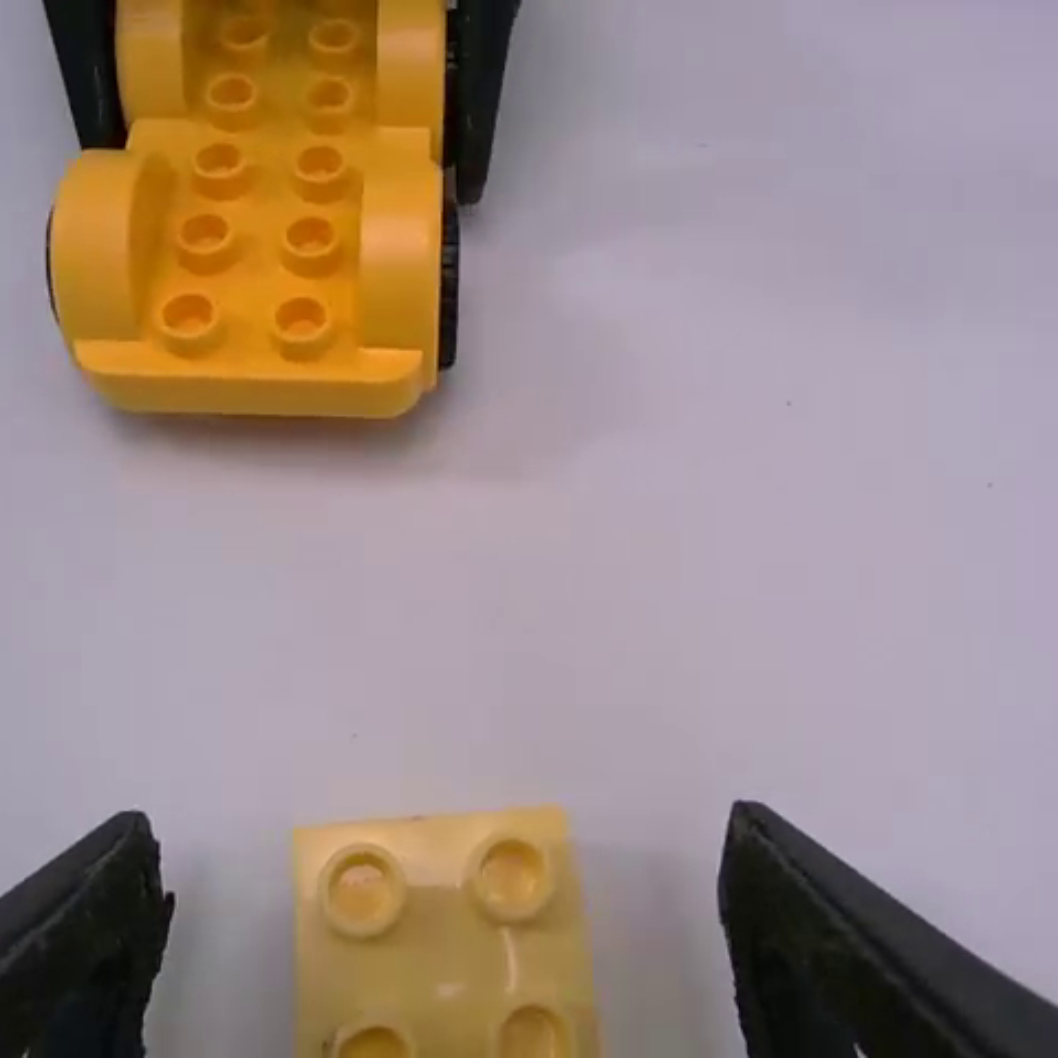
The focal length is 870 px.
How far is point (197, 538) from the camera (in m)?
0.136
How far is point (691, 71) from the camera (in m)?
0.199
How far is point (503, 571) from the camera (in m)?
0.138
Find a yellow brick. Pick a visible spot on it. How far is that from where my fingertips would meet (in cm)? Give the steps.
Where the fingertips would meet: pixel (443, 856), depth ≈ 9.5 cm
Yellow brick: pixel (446, 937), depth ≈ 9.4 cm
Forward = object depth - fingertip depth = 9.4 - 9.5 = -0.1 cm
Right of the fingertips ≈ 0.0 cm
Down from the fingertips ≈ 0.9 cm
Straight-line distance = √(forward² + right² + down²) = √((-0.1)² + 0.0² + 0.9²) = 0.9 cm
